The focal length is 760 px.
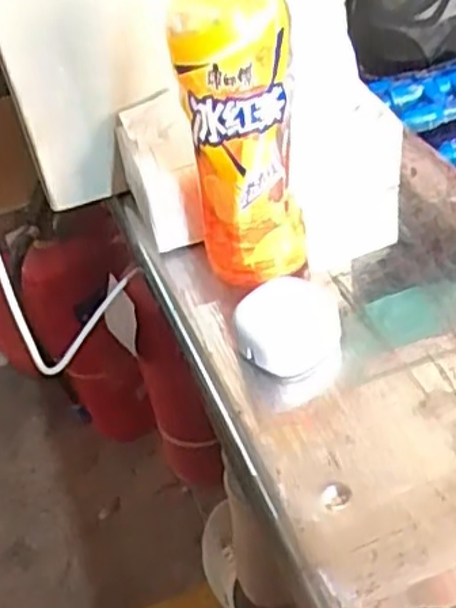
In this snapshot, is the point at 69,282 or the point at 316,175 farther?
the point at 69,282

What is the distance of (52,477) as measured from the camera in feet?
4.688

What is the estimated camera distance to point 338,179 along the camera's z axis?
49.7cm

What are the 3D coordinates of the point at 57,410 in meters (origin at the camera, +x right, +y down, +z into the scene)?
(-0.337, 0.211, 1.495)

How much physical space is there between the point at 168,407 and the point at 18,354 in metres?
0.659

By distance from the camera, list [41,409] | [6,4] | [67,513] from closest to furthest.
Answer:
[6,4], [67,513], [41,409]

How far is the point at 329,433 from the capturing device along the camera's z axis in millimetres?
388

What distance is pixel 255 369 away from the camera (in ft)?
1.419

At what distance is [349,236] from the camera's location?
525mm

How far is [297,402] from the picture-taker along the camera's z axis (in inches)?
16.77

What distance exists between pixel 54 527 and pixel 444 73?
3.303ft

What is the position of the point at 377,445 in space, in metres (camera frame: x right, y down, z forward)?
(0.076, 0.072, 0.379)

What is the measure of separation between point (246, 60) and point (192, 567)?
101.8 centimetres

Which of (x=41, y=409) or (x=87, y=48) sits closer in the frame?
(x=87, y=48)

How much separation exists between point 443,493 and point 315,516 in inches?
2.41

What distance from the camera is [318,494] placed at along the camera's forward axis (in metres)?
0.363

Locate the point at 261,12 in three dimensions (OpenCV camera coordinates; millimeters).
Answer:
(16, -141, 382)

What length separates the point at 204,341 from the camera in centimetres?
46.6

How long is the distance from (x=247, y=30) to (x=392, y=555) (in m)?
0.256

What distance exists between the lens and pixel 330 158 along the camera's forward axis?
1.584 feet

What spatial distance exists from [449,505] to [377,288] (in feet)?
0.547

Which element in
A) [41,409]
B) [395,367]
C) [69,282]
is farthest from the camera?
[41,409]

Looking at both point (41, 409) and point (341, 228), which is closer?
point (341, 228)
